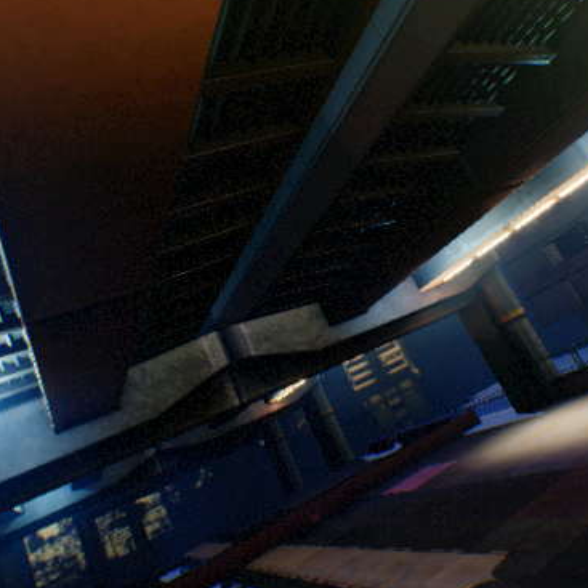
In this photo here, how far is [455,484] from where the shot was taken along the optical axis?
19.7 metres

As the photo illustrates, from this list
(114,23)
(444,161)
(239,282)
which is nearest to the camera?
(114,23)

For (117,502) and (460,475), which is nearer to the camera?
(460,475)

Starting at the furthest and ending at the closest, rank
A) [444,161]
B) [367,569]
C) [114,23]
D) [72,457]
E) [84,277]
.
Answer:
[72,457], [367,569], [444,161], [84,277], [114,23]

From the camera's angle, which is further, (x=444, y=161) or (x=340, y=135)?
(x=444, y=161)

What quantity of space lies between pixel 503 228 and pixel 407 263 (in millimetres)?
4956

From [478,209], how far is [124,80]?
12709 mm

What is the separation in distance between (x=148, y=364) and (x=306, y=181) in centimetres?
958

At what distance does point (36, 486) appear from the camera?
18029 mm

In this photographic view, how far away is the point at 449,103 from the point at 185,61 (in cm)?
875

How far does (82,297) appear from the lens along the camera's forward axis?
858cm

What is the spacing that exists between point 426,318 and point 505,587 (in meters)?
17.0

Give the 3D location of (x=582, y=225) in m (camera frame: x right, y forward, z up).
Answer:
(19.42, 33.86, 4.73)

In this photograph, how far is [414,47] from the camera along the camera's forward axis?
9.65 m

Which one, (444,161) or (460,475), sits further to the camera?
(460,475)

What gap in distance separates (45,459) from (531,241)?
3322cm

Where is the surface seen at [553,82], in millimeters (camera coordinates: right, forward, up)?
(5776, 10968, 4724)

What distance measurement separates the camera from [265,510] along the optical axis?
42038 mm

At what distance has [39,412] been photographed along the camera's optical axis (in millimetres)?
17586

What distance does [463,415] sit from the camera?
3202 cm

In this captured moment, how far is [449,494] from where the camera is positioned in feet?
61.8

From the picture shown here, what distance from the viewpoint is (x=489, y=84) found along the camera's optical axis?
37.7 ft

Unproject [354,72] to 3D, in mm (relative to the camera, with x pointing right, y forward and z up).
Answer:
(1390, 11252, 5038)
